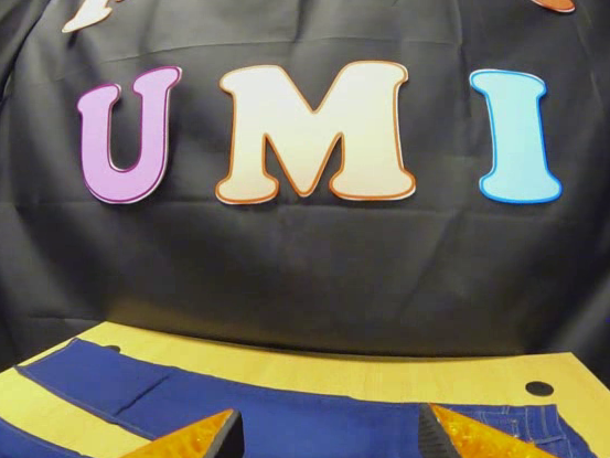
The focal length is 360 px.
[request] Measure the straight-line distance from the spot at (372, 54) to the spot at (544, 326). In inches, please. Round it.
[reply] 26 in.
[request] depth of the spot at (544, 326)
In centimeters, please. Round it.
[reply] 54 cm.
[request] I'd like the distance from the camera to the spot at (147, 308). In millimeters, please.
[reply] 658 mm.
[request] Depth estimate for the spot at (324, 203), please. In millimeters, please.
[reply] 579 mm.
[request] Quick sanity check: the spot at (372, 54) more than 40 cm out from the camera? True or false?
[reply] True.
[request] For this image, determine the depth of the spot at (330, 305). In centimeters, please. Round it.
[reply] 60 cm.
